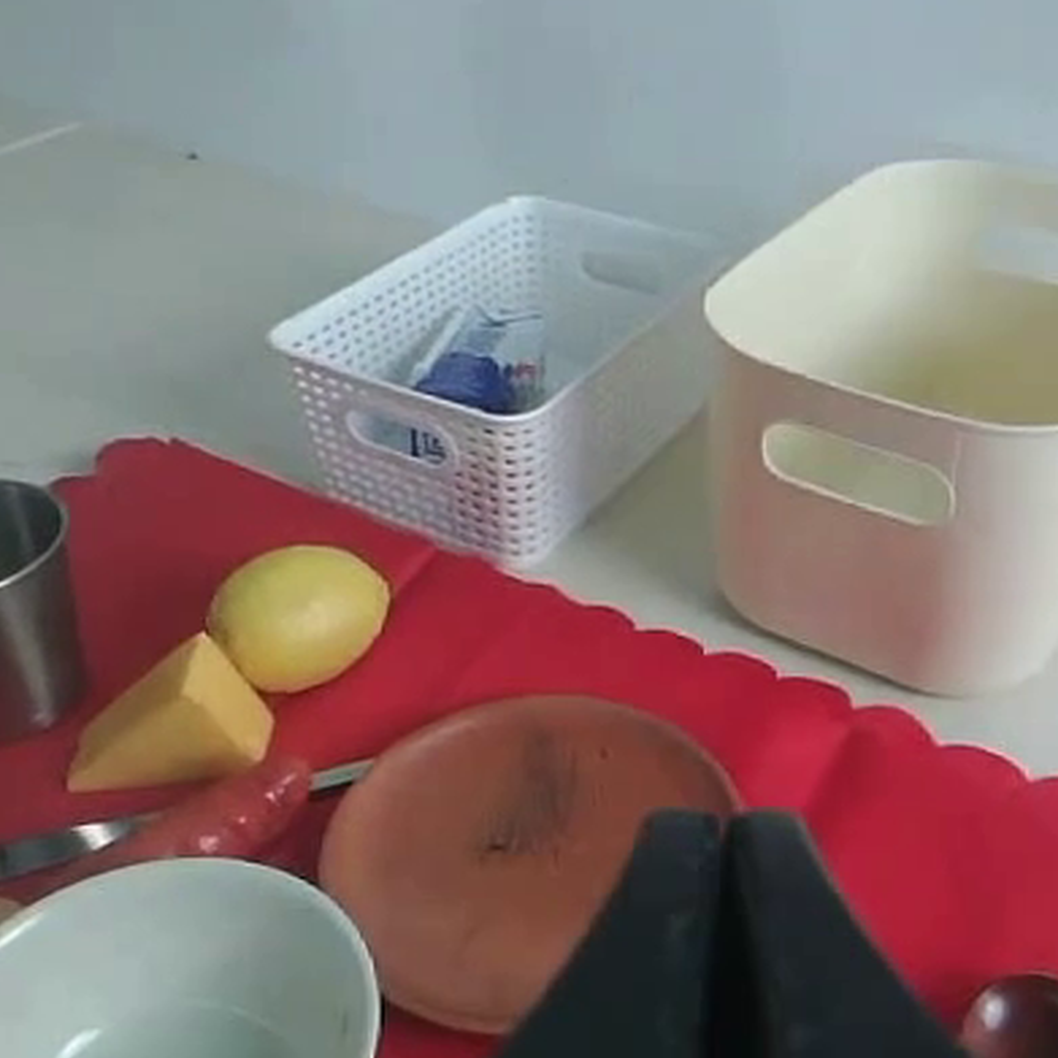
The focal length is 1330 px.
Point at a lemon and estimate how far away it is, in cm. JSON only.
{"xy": [296, 615], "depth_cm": 52.3}
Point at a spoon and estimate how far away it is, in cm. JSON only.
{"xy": [1029, 1029], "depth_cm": 42.4}
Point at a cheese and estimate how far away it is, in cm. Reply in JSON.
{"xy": [188, 723], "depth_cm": 49.1}
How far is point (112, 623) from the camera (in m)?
0.57
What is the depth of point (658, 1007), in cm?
8.3
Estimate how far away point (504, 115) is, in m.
0.86
